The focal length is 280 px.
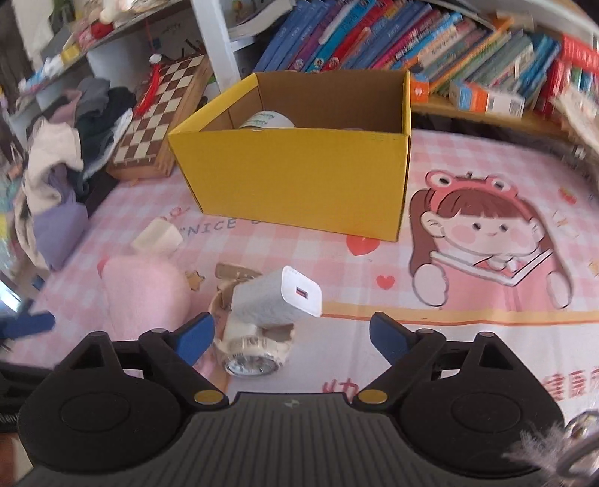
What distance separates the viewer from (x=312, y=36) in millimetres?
406

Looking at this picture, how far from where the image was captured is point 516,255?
226 millimetres

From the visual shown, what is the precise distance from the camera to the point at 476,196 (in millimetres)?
291

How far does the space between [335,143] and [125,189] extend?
41.9 cm

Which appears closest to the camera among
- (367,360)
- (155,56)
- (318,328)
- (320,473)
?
(320,473)

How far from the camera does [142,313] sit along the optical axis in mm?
187

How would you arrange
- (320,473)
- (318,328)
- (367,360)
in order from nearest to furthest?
(320,473), (367,360), (318,328)

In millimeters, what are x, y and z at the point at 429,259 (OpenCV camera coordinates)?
(136, 10, 248)

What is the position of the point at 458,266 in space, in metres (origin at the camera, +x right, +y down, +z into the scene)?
(0.164, 0.016, 0.236)

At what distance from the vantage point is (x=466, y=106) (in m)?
0.36

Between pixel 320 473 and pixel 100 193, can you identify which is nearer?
pixel 320 473

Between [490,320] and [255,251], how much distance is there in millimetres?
242

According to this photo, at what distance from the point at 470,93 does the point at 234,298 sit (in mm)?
478

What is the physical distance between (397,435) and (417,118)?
525mm

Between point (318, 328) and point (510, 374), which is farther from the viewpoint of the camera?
point (318, 328)

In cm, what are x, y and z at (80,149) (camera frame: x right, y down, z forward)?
(-39.8, -19.0, 39.7)

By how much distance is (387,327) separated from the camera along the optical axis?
112 mm

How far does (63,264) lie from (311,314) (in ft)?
1.35

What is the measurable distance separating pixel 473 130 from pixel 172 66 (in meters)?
0.64

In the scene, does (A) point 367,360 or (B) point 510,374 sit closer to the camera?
(B) point 510,374

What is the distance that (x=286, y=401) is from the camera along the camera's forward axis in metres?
0.06

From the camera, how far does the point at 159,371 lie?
0.07 meters

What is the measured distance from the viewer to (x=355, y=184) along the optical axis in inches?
9.07
